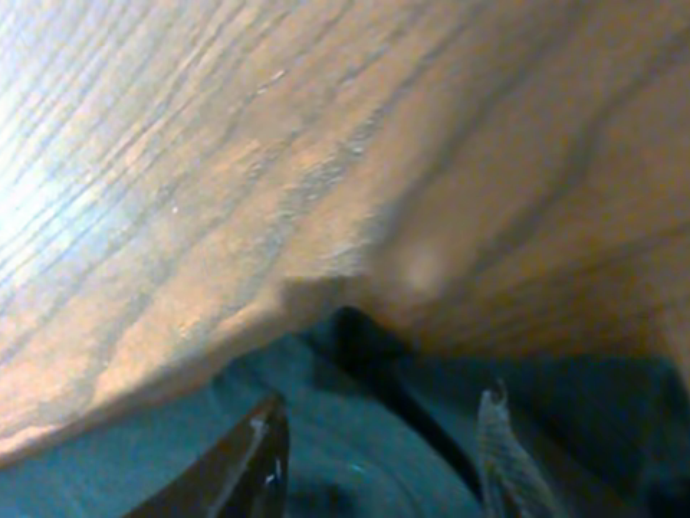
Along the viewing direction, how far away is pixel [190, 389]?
~15.8 centimetres
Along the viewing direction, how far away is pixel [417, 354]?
~11.6 centimetres
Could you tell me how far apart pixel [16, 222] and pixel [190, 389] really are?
~10.8 centimetres
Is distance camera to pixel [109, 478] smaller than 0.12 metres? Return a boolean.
false
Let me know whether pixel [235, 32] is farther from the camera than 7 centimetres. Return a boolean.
true
